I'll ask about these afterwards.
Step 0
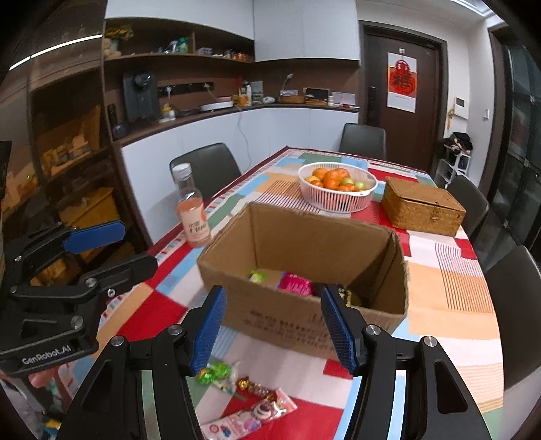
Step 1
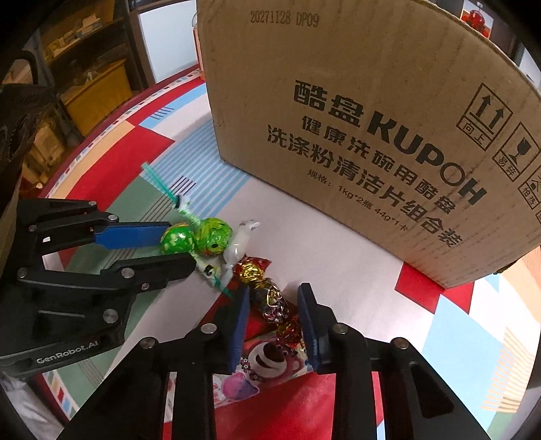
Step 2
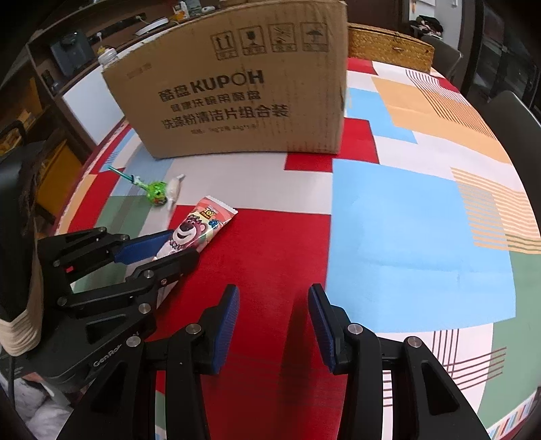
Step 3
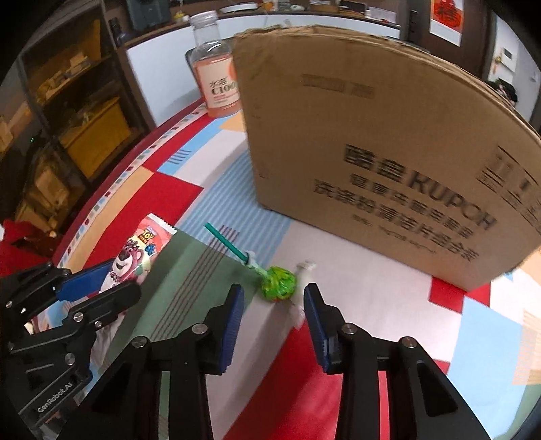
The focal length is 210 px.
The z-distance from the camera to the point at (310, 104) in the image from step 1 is 0.084 meters.
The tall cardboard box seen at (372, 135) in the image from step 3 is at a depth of 0.083 meters.
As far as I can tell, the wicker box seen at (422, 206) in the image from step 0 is 0.450 meters from the camera.
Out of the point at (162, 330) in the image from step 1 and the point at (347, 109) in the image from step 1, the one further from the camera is the point at (162, 330) in the image from step 1.
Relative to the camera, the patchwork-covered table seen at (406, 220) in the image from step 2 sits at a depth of 0.152 meters.
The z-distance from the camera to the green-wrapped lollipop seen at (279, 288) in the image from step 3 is 0.139 meters.
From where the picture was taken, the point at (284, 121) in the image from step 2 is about 0.164 meters away.
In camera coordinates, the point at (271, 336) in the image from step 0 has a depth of 0.264 meters.
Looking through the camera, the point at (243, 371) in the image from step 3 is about 0.127 meters away.
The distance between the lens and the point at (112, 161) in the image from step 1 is 0.186 meters.
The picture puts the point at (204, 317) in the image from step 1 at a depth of 0.123 meters.
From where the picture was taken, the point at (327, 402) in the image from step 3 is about 0.110 meters away.
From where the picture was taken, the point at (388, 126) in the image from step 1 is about 0.070 meters away.
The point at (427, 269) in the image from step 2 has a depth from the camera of 0.131 meters.
